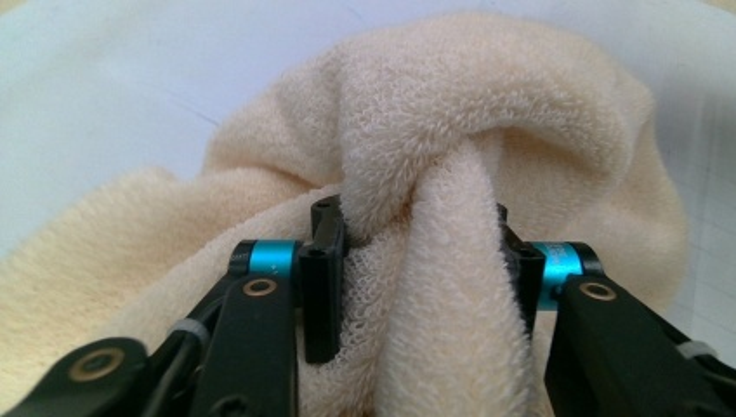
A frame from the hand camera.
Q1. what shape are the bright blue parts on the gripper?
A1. short cylinders

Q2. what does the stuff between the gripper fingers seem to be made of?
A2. fluffy terry cloth

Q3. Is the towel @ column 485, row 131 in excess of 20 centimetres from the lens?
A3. No.

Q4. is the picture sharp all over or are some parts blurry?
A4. the middle is fairly sharp, but the lower left area looks softer and blurrier.

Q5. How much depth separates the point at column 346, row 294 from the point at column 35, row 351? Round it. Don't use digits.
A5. Four centimetres.

